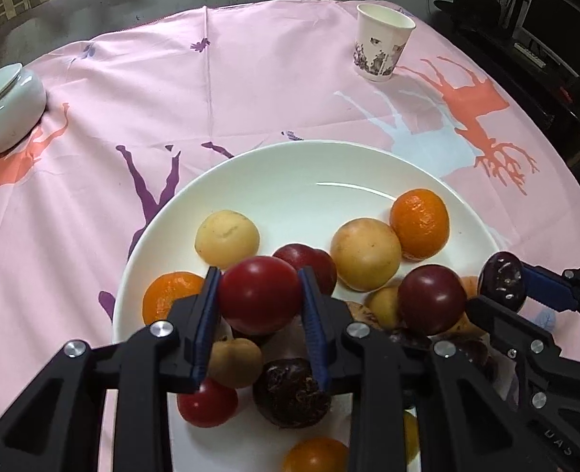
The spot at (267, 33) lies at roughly 35 cm from the camera.
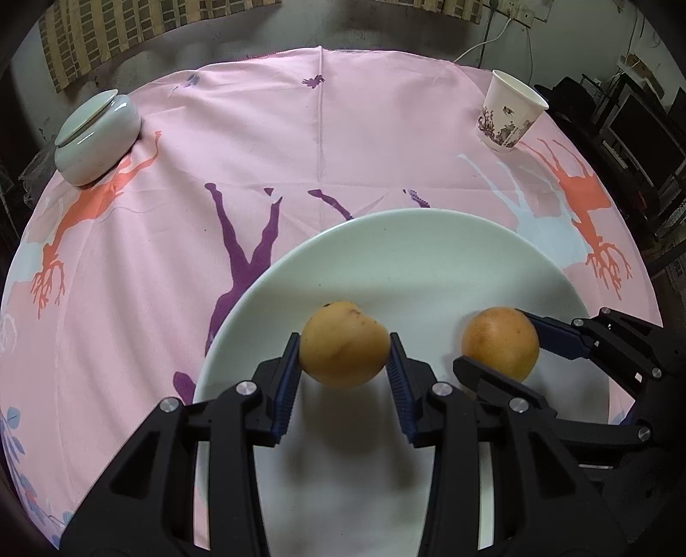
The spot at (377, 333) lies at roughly 11 cm from the camera.
